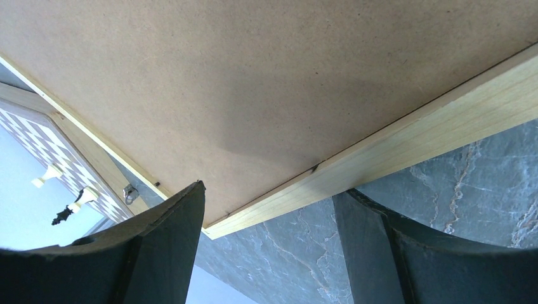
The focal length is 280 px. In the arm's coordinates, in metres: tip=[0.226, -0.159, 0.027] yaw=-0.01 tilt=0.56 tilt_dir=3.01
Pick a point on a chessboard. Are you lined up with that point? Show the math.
Chessboard: at (26, 123)
Spot straight below the gripper: (283, 168)
Error right in the image ~ -0.351 m
Error up in the image ~ -0.103 m (measured in the arm's xy plane; from this camera angle, the point appears above the landing spot)
Image right, in the arm's axes = (cos(yaw), sin(yaw)) = (cos(-0.01), sin(-0.01)) = (1.000, -0.010)
Image up, in the arm's axes = (-sin(yaw), cos(yaw)) = (0.010, 1.000)
Move = error right * image right + error up * image up = -0.351 * (1.000, -0.010) + (-0.103) * (0.010, 1.000) = (-0.352, -0.099) m
Target = tip + move = (0.226, -0.159) + (-0.352, -0.099) = (-0.126, -0.258) m
Length of the move = sqrt((-0.352)**2 + (-0.099)**2) = 0.366 m
Lined up (within 0.02 m)? 0.366 >= 0.02, so no
